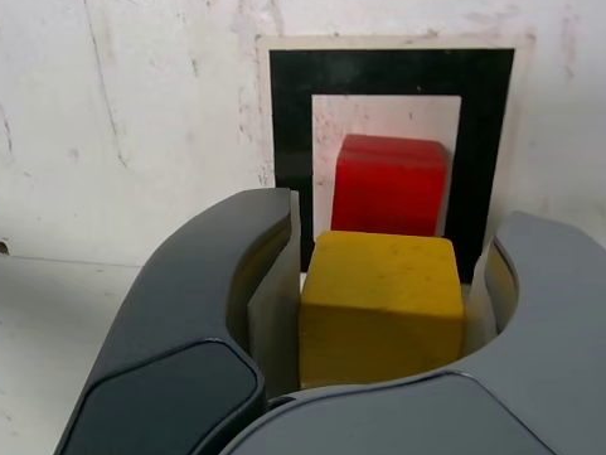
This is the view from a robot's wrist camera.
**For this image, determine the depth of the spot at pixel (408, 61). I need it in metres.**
About 0.203 metres

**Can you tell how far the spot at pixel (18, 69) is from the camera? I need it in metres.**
About 0.230 metres

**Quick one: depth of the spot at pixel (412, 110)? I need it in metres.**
About 0.211 metres

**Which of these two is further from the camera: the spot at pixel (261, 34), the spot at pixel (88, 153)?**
The spot at pixel (88, 153)

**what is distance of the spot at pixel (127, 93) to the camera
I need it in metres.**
About 0.226 metres

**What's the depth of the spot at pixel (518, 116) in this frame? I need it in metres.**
About 0.206 metres

